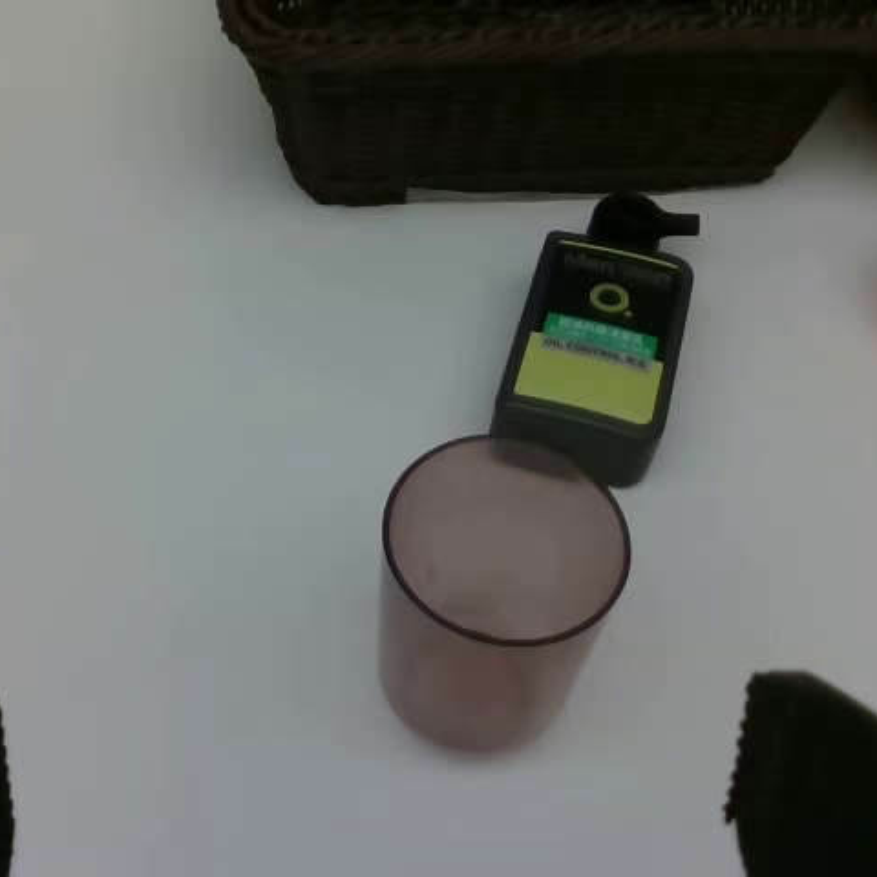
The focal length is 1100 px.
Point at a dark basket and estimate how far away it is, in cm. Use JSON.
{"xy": [397, 95], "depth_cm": 47.4}
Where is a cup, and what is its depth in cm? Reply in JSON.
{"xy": [507, 547], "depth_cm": 36.2}
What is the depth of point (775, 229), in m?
0.533
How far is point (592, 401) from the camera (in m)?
0.419
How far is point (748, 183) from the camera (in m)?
0.549
